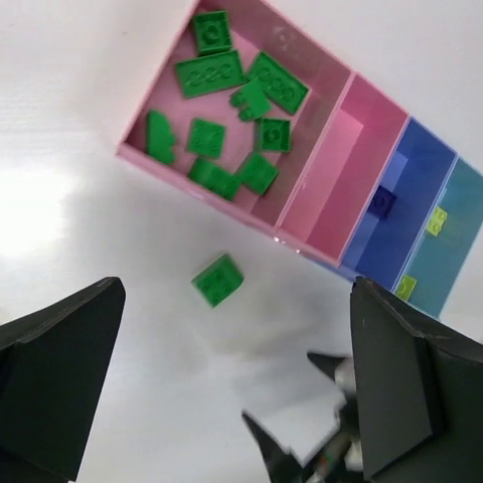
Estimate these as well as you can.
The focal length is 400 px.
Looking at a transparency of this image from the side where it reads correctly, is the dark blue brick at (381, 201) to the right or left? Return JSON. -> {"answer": "right"}
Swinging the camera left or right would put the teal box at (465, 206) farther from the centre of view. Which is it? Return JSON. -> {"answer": "left"}
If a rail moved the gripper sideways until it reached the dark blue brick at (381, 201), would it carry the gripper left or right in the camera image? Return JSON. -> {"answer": "right"}
